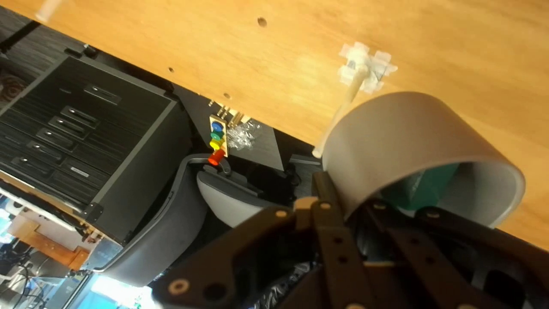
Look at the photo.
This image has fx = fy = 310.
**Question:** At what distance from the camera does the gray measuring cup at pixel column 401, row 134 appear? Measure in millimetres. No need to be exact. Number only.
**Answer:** 138

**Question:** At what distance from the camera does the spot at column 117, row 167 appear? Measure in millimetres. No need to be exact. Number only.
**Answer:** 1378

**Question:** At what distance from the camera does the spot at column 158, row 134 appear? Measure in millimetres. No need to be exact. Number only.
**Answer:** 1536

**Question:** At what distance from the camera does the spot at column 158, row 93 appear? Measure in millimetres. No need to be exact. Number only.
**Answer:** 1608

